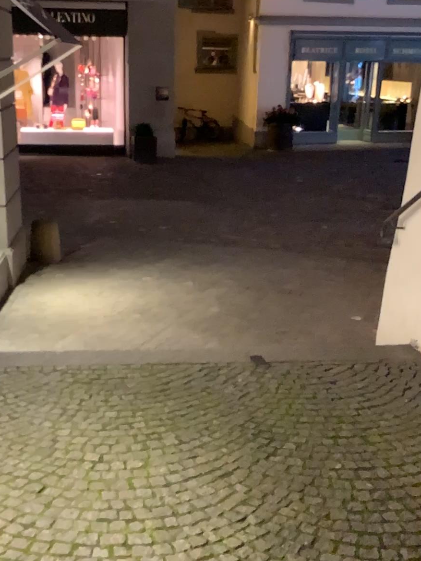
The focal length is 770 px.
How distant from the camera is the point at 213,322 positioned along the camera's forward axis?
4.59 metres

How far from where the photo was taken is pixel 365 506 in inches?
101

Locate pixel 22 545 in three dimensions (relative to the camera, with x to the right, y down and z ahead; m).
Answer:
(-0.55, 0.78, 2.22)

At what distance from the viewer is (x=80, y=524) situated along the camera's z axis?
2.37m

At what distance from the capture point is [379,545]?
7.67 feet

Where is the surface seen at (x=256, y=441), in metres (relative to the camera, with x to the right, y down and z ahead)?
(0.18, 0.64, 3.06)

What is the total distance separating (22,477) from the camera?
2.65 meters

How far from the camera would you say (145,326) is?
4.46 meters

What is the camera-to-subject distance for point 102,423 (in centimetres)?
316

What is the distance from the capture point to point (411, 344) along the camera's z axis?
4.36m

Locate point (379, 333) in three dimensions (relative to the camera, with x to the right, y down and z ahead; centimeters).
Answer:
(98, 31, 451)

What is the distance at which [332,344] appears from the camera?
431 centimetres
